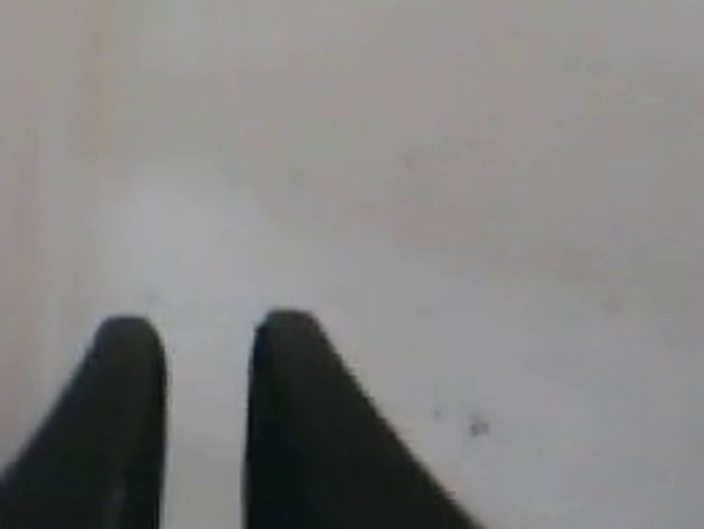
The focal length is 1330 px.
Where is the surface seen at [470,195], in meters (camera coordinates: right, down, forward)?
(0.013, -0.008, 0.153)

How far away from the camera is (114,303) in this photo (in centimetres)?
16.2

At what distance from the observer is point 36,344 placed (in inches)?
6.47

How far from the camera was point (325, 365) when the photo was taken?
10.9 cm

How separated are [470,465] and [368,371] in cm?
1.6

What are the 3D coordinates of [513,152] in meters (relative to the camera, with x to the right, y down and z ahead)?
(0.018, -0.013, 0.150)

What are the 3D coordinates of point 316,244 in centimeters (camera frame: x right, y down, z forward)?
(-0.4, -0.2, 15.6)

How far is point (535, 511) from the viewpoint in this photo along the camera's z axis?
0.164 meters

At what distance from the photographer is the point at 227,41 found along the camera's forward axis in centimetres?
15.0

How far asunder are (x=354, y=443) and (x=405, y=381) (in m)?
0.064

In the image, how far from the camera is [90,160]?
0.156 meters

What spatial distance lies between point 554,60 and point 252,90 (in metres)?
0.034

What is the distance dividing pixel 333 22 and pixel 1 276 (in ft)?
0.170

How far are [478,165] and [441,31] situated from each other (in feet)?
0.052

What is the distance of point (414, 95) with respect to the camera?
0.150 meters

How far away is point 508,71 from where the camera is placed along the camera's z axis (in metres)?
0.148

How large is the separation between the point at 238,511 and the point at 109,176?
0.044 meters

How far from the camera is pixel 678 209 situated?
5.92 inches
